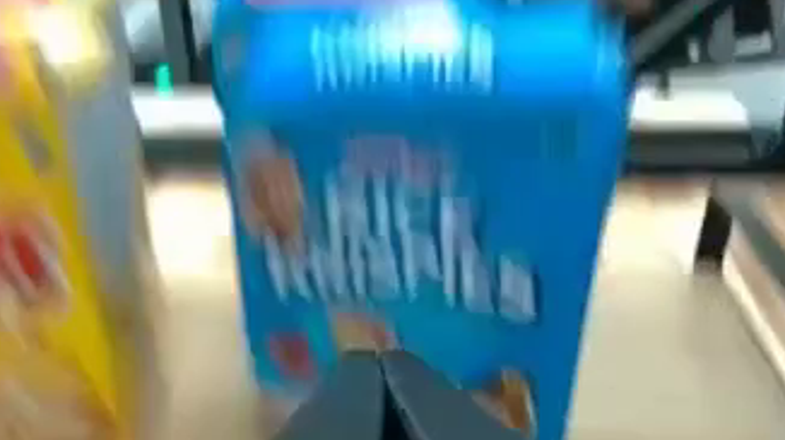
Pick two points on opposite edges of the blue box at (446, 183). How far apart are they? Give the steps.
True size ≈ 7.4 cm
Endpoints: (224, 138), (606, 216)
Apparent size = √((606 - 224)² + (216 - 138)²) = 390 px
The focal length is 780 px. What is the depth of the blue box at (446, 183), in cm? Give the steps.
Distance from the camera = focal length · true size / apparent size = 780 · 7.4 / 390 = 14.8 cm
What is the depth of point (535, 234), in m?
0.147
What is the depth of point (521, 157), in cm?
14.0
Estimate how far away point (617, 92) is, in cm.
13.5
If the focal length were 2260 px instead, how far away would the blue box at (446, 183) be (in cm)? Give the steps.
Distance from the camera = focal length · true size / apparent size = 2260 · 7.4 / 390 = 42.9 cm
